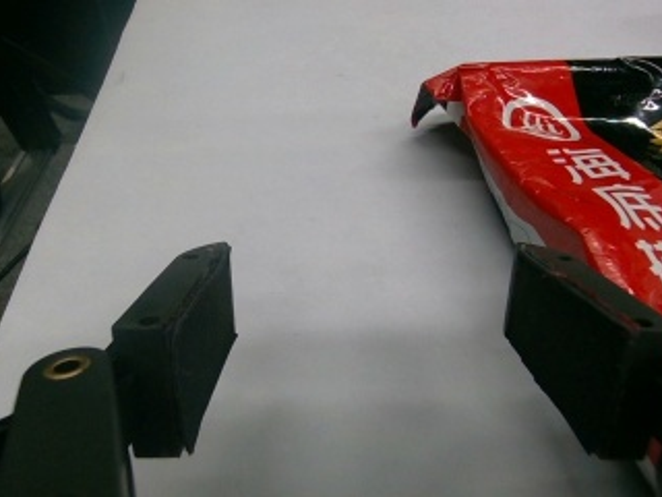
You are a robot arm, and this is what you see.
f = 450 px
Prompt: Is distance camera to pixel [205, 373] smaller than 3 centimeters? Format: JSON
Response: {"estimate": false}

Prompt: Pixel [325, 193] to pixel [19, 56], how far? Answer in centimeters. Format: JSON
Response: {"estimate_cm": 113.0}

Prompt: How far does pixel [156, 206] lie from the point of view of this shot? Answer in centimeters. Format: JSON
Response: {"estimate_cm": 16.9}

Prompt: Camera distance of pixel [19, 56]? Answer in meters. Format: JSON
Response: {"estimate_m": 0.977}

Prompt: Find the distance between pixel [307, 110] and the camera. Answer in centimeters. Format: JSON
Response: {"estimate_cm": 20.8}

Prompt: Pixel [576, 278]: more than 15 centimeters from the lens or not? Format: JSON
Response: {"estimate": false}

